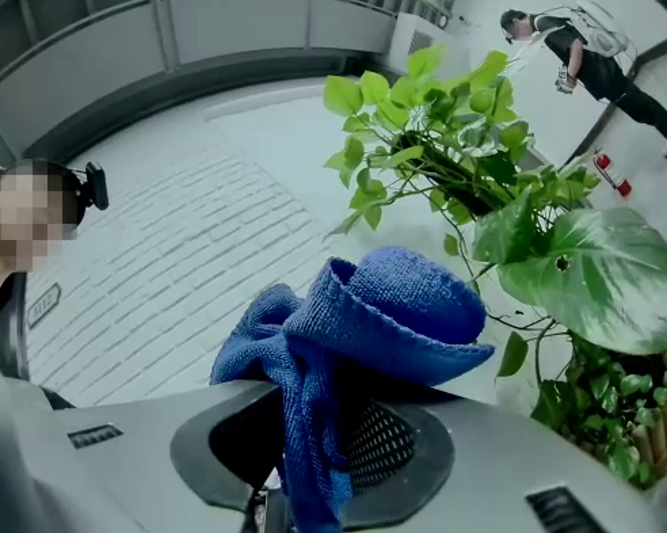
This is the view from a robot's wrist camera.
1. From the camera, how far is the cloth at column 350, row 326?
Roughly 7.7 centimetres from the viewpoint.
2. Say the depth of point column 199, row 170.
Point column 199, row 170 sits about 87.3 centimetres away.
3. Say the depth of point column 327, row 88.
About 46.1 centimetres.
